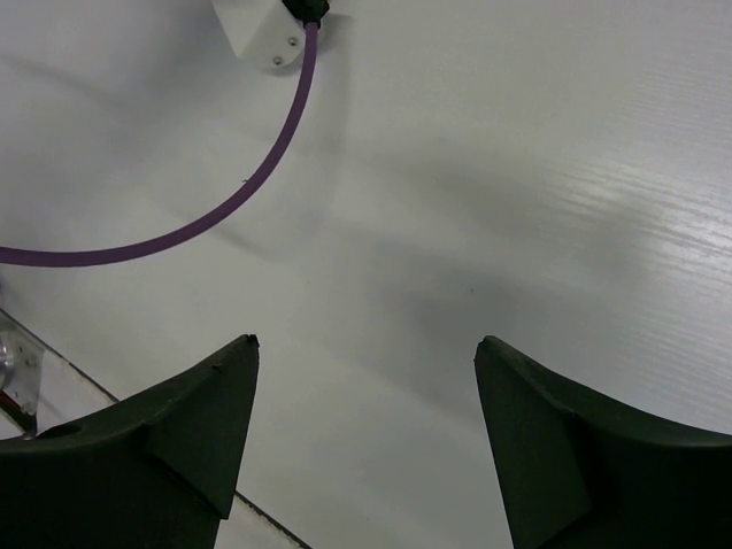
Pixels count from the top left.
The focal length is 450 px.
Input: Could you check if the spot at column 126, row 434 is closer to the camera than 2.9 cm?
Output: Nope
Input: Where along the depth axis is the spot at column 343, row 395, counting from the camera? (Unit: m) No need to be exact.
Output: Approximately 0.32 m
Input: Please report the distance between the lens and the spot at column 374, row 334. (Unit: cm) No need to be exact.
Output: Approximately 30 cm
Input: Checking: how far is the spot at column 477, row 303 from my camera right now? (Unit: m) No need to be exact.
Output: Approximately 0.26 m
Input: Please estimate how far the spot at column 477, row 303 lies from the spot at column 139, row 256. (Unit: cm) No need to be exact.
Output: Approximately 30 cm
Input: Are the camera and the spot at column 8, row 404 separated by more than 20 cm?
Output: Yep
